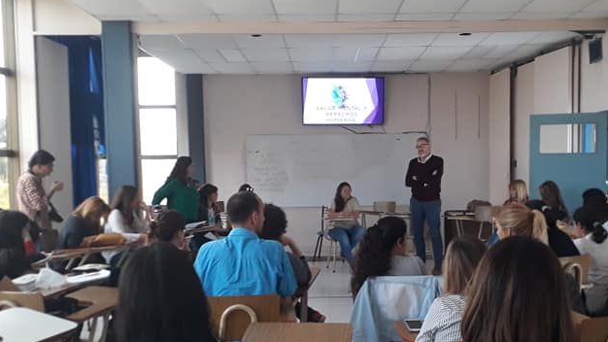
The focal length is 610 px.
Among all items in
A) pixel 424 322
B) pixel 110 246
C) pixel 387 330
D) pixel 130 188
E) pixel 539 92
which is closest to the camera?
pixel 424 322

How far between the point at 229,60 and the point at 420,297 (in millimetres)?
6397

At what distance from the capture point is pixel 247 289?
3.21 meters

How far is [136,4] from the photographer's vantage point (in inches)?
233

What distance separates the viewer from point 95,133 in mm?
8608

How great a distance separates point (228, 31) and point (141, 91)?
3.72 m

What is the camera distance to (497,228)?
3.67 metres

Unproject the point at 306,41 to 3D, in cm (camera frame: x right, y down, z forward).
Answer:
(4, -158, 749)

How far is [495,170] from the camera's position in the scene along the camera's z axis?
381 inches

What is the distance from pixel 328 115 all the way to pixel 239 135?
59.8 inches

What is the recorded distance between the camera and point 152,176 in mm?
10059

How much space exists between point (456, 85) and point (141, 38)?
509cm

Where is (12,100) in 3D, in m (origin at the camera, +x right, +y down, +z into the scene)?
(-3.34, -0.80, 7.25)

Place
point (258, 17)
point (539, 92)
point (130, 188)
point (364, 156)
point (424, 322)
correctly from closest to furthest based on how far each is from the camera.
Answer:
point (424, 322), point (130, 188), point (258, 17), point (539, 92), point (364, 156)

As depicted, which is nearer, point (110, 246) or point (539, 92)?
point (110, 246)

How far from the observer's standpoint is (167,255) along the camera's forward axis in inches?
61.3

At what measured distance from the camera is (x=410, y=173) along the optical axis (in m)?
7.51

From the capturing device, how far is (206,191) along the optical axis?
7.59 metres

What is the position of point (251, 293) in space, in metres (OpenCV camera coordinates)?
(-0.28, 0.65, 3.21)

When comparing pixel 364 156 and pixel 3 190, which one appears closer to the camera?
pixel 3 190

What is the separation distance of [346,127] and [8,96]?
15.9 feet

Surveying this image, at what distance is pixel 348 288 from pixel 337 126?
11.8 ft

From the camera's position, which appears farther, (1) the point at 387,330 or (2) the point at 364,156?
(2) the point at 364,156
